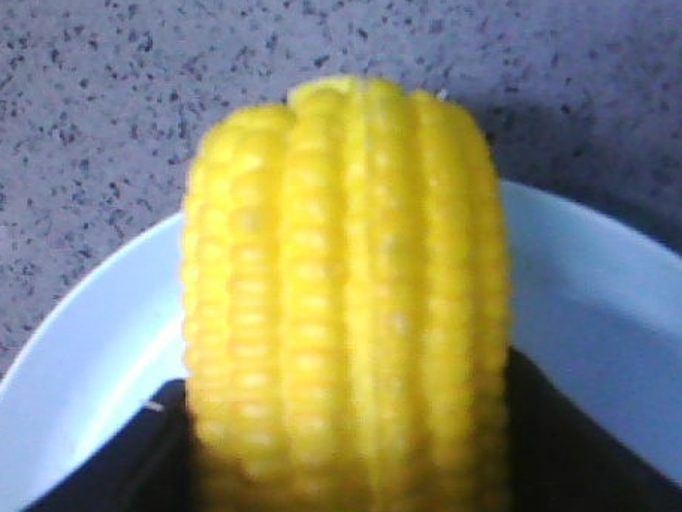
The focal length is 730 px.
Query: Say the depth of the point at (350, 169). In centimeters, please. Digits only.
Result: 9.7
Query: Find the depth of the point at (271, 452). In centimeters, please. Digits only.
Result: 9.5
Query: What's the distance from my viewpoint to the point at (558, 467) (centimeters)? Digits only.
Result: 9.0
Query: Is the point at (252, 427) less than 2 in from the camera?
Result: no
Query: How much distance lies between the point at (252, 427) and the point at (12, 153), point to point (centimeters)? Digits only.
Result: 12.7
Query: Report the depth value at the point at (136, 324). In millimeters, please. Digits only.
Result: 164
